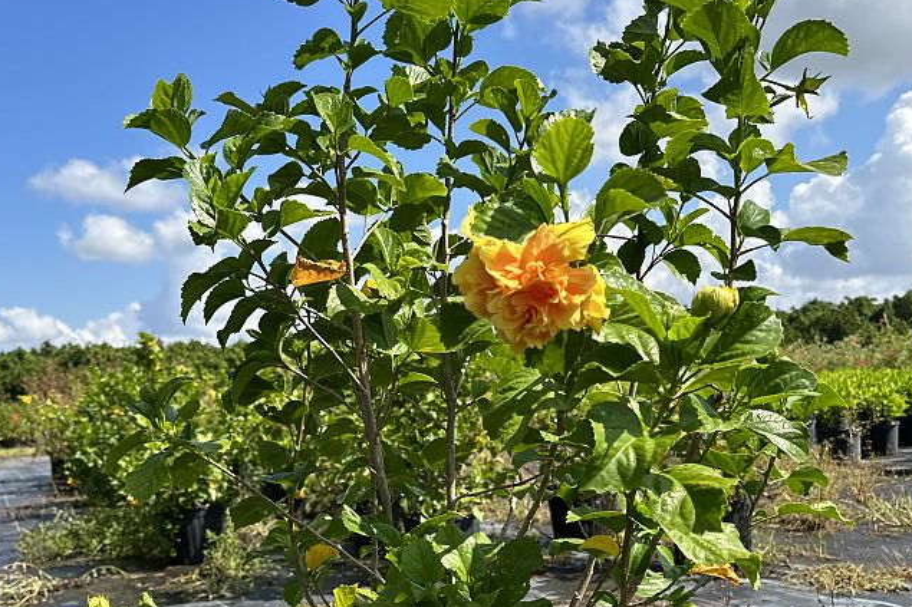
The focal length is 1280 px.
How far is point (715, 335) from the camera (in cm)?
108.9
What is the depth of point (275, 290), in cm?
134.8
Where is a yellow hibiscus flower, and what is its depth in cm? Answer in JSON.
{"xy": [534, 284], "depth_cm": 100.9}
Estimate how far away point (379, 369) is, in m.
1.378
